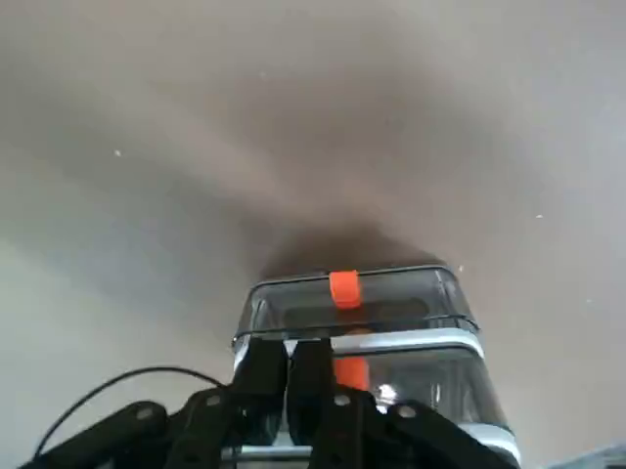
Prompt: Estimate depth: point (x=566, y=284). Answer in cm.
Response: About 22.9 centimeters from the camera.

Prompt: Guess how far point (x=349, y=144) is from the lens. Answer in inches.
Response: Estimated at 7.3 inches.

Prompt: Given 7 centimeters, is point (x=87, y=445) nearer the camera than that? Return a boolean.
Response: false

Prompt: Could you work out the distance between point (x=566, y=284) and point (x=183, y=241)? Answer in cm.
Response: I get 23.4 centimeters.

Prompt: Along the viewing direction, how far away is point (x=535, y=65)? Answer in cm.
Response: Close to 16.0 centimeters.

